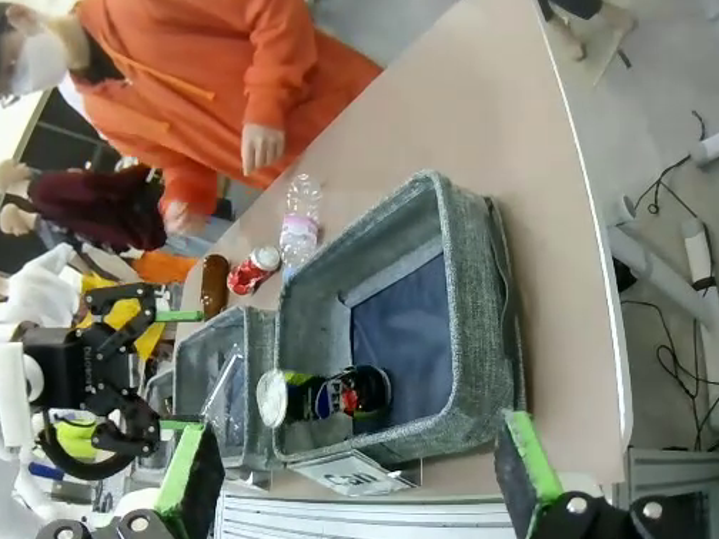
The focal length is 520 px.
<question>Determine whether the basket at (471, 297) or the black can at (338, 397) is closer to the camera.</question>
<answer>The basket</answer>
